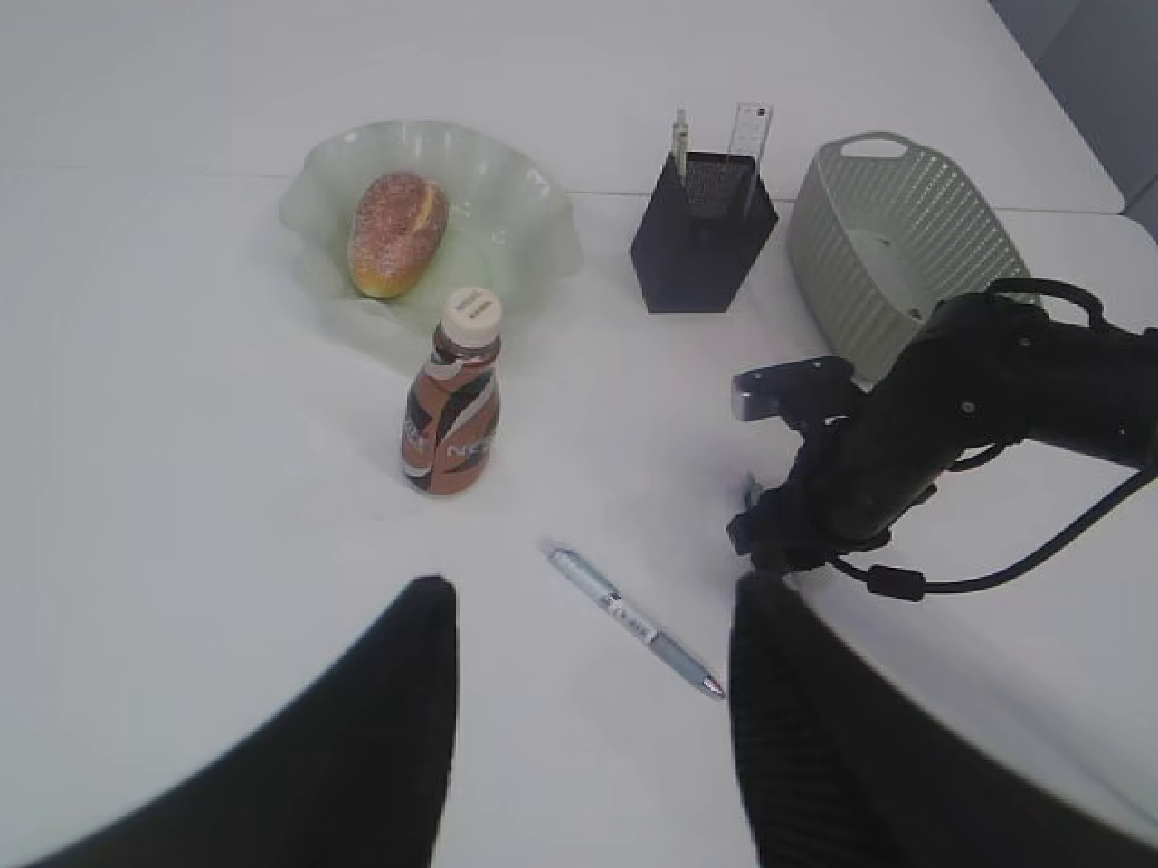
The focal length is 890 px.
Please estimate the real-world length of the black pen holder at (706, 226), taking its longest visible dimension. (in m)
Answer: 0.131 m
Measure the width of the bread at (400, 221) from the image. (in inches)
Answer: 2.4 in
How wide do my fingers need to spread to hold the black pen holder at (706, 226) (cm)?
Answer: 9.3 cm
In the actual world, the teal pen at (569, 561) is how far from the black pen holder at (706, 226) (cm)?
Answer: 26.2 cm
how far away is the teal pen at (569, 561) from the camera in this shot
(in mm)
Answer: 577 mm
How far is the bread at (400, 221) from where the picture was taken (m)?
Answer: 0.641 m
